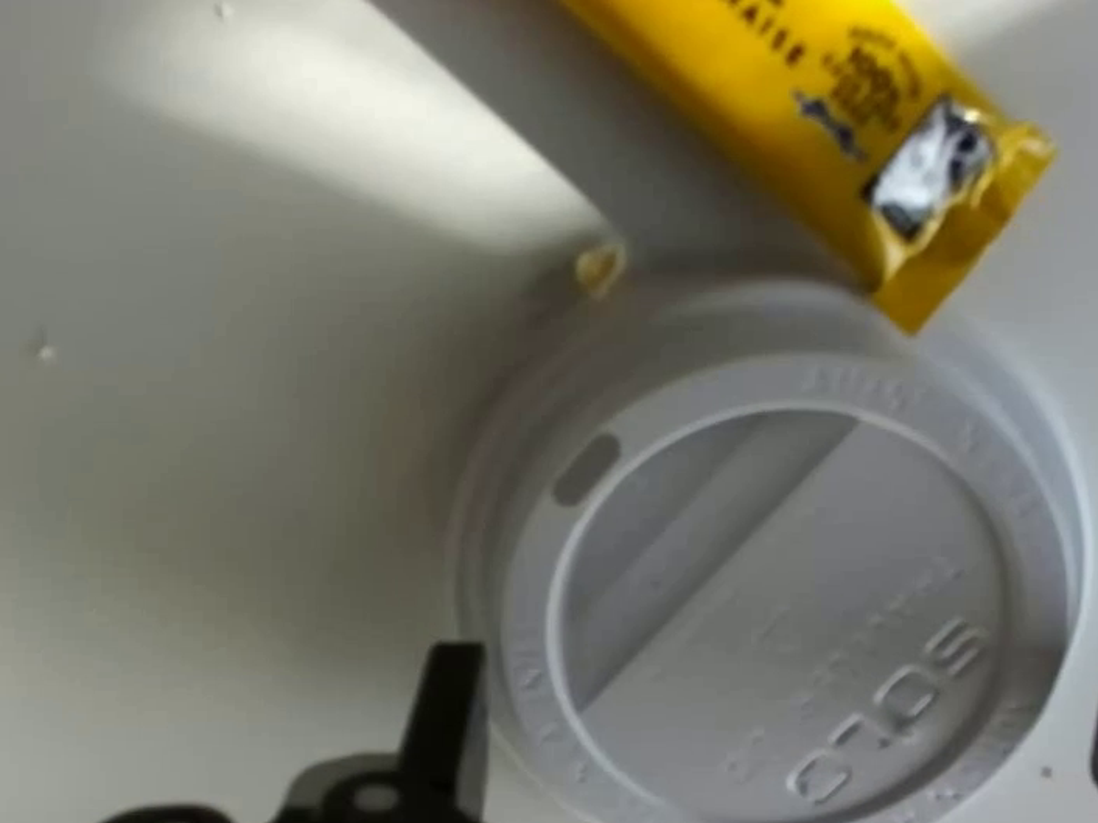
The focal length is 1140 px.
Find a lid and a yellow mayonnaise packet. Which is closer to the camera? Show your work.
Lid: at (770, 565), depth ≈ 15.6 cm
Yellow mayonnaise packet: at (818, 87), depth ≈ 13.4 cm
Comparison: 13.4 < 15.6
Closer: yellow mayonnaise packet
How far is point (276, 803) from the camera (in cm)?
18.2
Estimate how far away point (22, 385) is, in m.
0.157
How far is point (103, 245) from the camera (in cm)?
15.0
